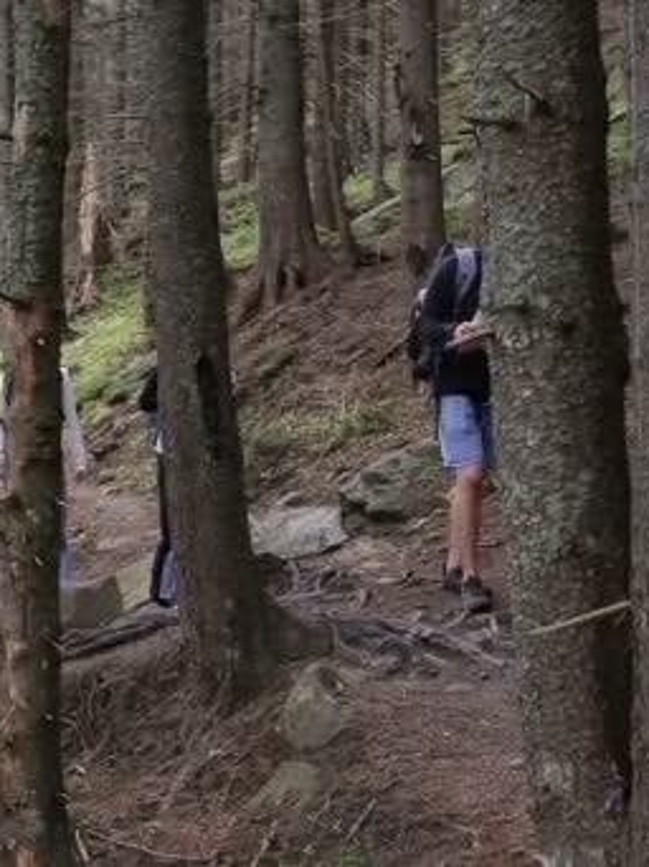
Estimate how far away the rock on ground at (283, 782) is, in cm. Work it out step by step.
Endpoints: (307, 761), (268, 809)
Actual size ≈ 26.2 cm
Size in the image = √((307 − 268)² + (809 − 761)²) = 62 px
Focal length ≈ 1390 px
Distance from the camera = focal length × actual size / size in the image = 1390 × 26.2 / 62 = 587.4 cm
